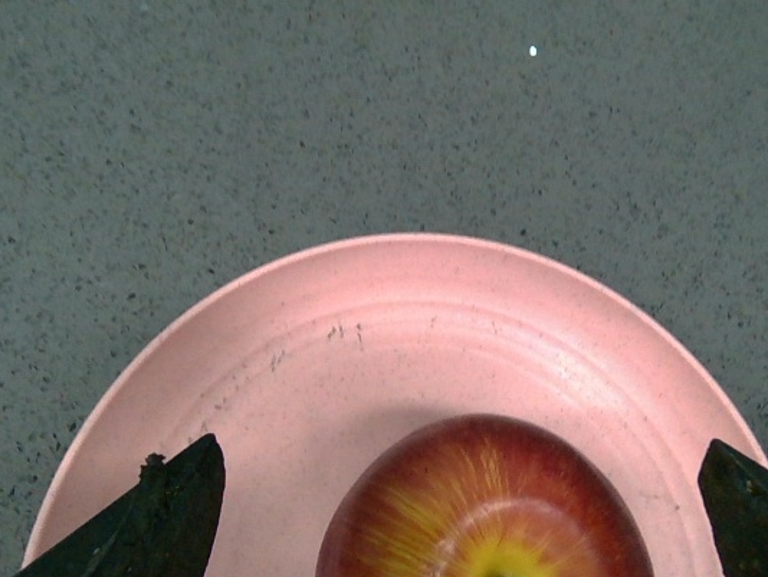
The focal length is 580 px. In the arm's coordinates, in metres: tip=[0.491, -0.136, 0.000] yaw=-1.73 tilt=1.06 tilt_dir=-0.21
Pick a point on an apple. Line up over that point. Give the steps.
Apple: at (483, 564)
Spot straight below the gripper: (445, 490)
Gap right in the picture ≈ 0.007 m
Gap up in the picture ≈ -0.014 m
Picture right, in the arm's axes = (cos(yaw), sin(yaw)) = (cos(-1.73), sin(-1.73)) = (-0.159, -0.987)
Picture up, in the arm's axes = (-sin(yaw), cos(yaw)) = (0.987, -0.159)
Move = gap right · picture right + gap up · picture up = 0.007 · (-0.159, -0.987) + (-0.014) · (0.987, -0.159) = (-0.015, -0.005) m
Goal = tip + move = (0.491, -0.136) + (-0.015, -0.005) = (0.476, -0.141) m
Length of the move = √((-0.015)² + (-0.005)²) = 0.016 m
Lined up before moving (within 0.02 m)? 0.016 < 0.02, so yes
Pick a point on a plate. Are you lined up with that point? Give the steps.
Plate: at (350, 344)
Spot straight below the gripper: (445, 490)
Gap right in the picture ≈ -0.022 m
Gap up in the picture ≈ 0.067 m
Picture right, in the arm's axes = (cos(yaw), sin(yaw)) = (cos(-1.73), sin(-1.73)) = (-0.159, -0.987)
Picture up, in the arm's axes = (-sin(yaw), cos(yaw)) = (0.987, -0.159)
Move = gap right · picture right + gap up · picture up = -0.022 · (-0.159, -0.987) + 0.067 · (0.987, -0.159) = (0.070, 0.011) m
Goal = tip + move = (0.491, -0.136) + (0.070, 0.011) = (0.561, -0.125) m
Length of the move = √(0.070² + 0.011²) = 0.071 m
Lined up (within 0.02 m)? 0.071 ≥ 0.02, so no
